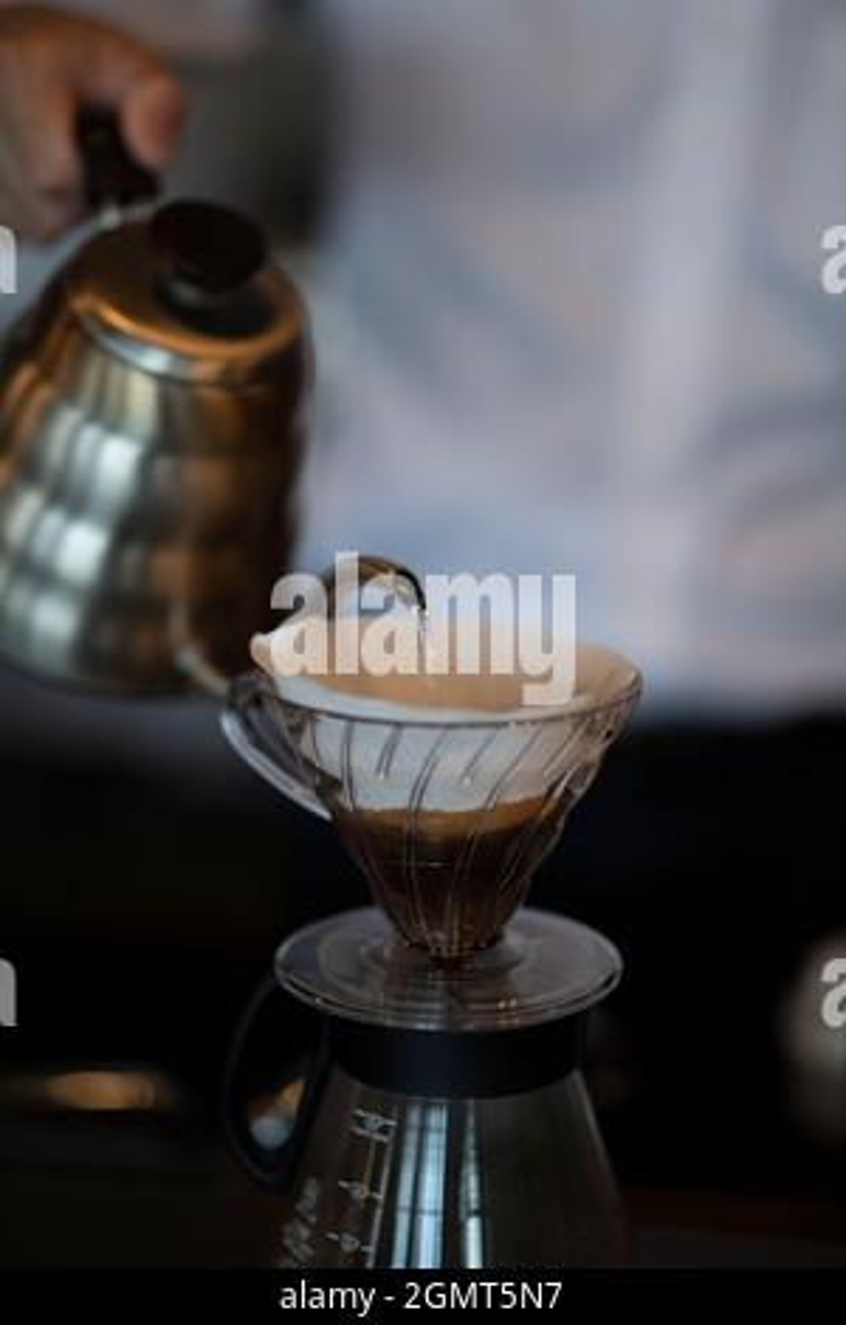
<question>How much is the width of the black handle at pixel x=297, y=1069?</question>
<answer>0.03 metres</answer>
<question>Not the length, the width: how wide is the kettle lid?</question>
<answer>0.09 metres</answer>
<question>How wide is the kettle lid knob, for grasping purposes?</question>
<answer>0.04 metres</answer>
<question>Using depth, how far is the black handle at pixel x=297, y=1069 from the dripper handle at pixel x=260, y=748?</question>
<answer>0.10 metres</answer>
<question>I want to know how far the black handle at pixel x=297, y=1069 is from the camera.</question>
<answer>0.84 metres</answer>
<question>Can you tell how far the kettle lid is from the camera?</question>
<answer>0.96 metres</answer>
